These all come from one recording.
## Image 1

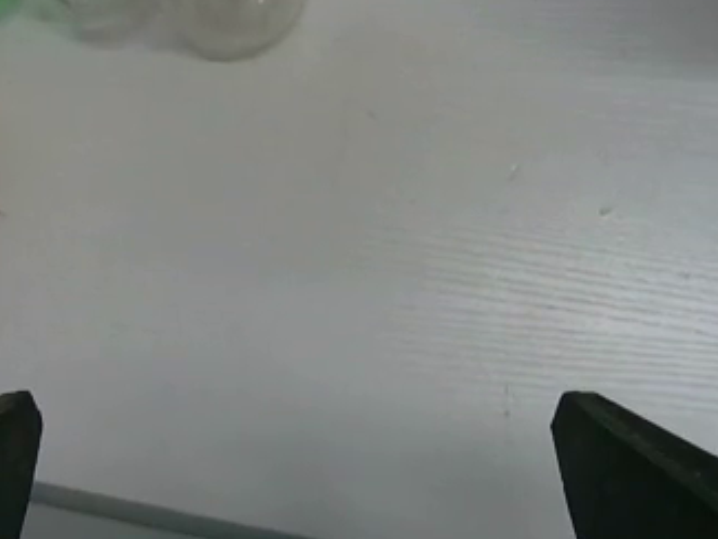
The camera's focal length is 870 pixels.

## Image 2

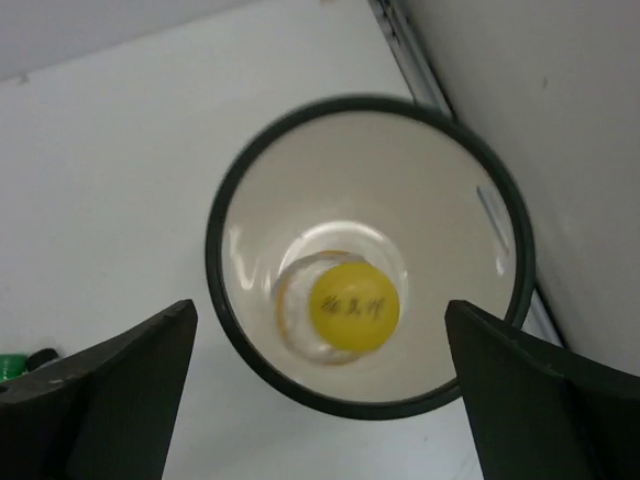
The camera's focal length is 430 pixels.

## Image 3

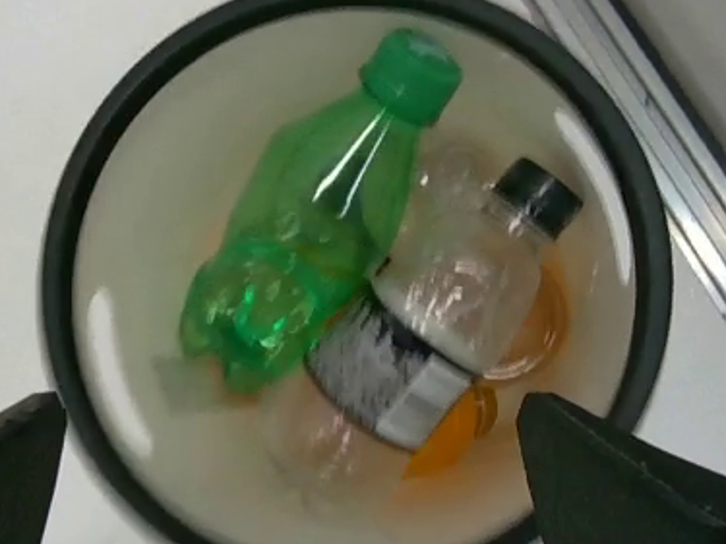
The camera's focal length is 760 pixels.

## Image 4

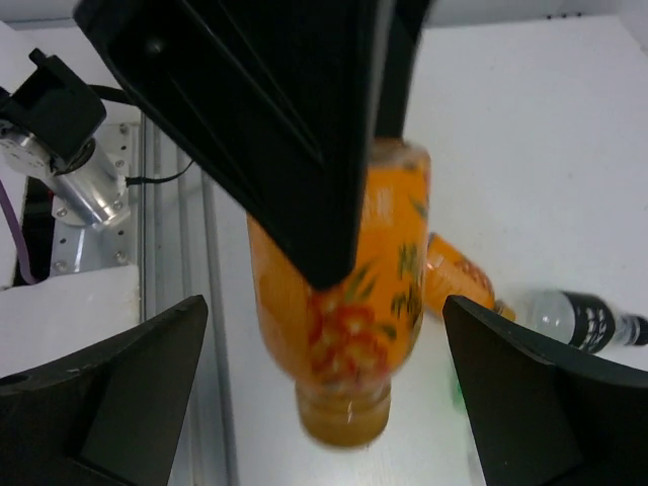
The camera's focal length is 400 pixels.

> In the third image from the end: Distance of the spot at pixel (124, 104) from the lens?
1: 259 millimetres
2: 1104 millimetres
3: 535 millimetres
3
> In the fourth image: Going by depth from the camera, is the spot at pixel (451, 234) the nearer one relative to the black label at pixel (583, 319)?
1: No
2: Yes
1
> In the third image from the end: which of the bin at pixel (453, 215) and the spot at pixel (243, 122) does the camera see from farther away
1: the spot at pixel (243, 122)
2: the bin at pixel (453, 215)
1
